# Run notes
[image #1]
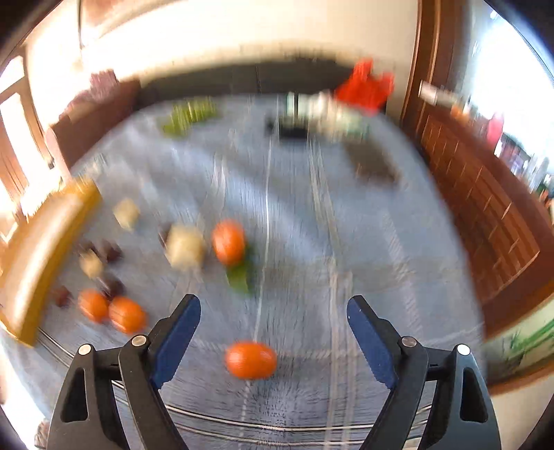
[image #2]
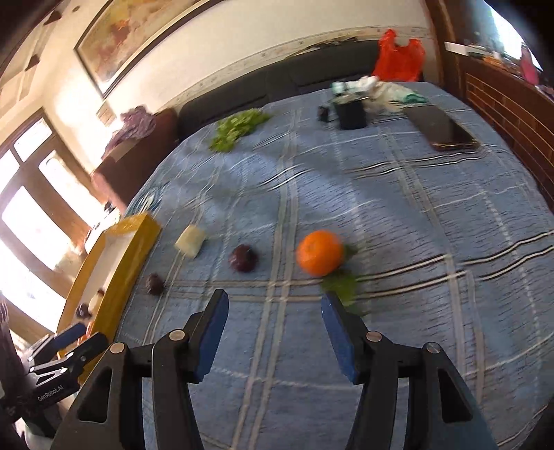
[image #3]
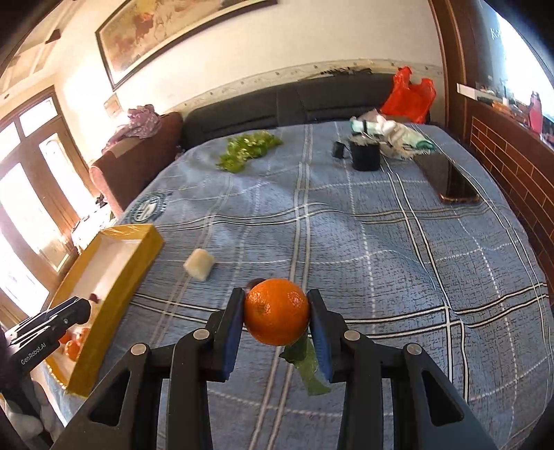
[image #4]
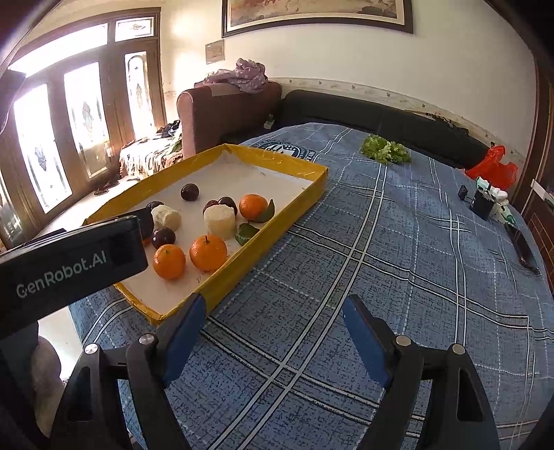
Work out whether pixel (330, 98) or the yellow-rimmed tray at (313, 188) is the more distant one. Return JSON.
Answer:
{"result": "pixel (330, 98)"}
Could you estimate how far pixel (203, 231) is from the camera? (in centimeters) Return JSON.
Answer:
{"result_cm": 25.4}
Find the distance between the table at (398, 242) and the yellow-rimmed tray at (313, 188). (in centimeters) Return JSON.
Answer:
{"result_cm": 13.6}
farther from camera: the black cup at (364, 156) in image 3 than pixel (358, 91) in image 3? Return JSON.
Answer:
{"result": false}
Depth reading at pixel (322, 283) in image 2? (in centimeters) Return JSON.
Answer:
{"result_cm": 17.0}
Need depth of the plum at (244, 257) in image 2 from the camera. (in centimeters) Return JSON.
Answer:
{"result_cm": 20.2}
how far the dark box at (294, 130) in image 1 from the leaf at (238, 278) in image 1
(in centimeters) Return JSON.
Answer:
{"result_cm": 29.8}
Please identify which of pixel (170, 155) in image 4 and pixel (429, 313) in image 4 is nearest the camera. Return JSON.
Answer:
{"result": "pixel (429, 313) in image 4"}
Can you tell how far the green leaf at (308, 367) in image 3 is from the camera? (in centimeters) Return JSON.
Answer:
{"result_cm": 11.6}
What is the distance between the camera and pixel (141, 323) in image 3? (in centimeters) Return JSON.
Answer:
{"result_cm": 22.6}
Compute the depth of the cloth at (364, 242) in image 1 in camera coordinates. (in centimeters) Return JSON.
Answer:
{"result_cm": 23.7}
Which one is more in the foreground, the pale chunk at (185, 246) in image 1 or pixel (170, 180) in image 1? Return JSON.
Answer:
{"result": "pale chunk at (185, 246) in image 1"}
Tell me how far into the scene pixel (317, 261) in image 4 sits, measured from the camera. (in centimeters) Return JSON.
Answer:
{"result_cm": 22.5}
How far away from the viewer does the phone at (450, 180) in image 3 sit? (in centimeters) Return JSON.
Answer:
{"result_cm": 24.2}
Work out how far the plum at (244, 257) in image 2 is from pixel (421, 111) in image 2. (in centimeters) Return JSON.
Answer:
{"result_cm": 37.3}
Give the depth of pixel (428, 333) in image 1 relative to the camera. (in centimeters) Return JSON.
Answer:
{"result_cm": 16.2}
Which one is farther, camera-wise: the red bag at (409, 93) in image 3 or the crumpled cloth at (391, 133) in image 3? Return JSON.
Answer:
{"result": "red bag"}
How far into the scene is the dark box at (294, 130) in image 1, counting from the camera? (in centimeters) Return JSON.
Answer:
{"result_cm": 36.3}
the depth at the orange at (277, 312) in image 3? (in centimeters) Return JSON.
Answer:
{"result_cm": 9.7}
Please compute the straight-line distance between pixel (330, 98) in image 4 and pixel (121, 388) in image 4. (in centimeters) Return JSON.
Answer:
{"result_cm": 184.1}
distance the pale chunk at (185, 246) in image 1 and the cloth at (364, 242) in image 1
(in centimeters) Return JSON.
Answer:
{"result_cm": 20.2}
